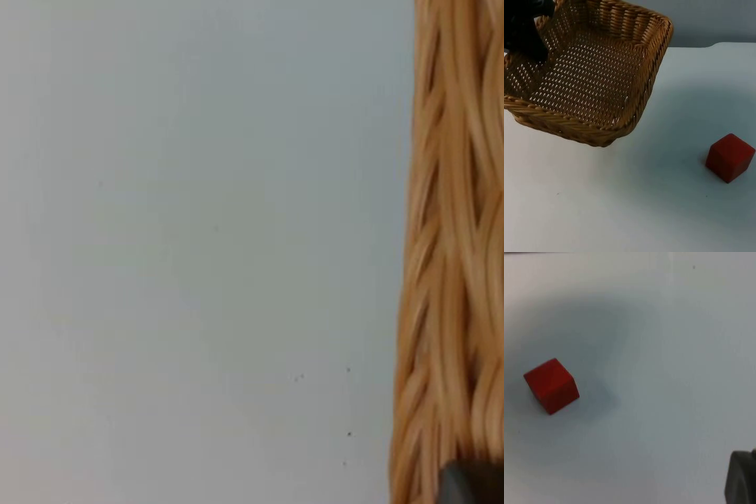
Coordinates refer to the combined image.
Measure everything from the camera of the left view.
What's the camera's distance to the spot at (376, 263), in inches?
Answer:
Looks like 11.4 inches.
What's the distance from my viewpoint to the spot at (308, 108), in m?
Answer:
It's 0.286 metres away.
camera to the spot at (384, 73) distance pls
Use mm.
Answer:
Approximately 300 millimetres.
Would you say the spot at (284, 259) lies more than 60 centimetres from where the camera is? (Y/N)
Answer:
N
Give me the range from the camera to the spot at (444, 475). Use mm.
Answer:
I'd estimate 115 millimetres.
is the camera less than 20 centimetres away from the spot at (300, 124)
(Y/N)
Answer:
N
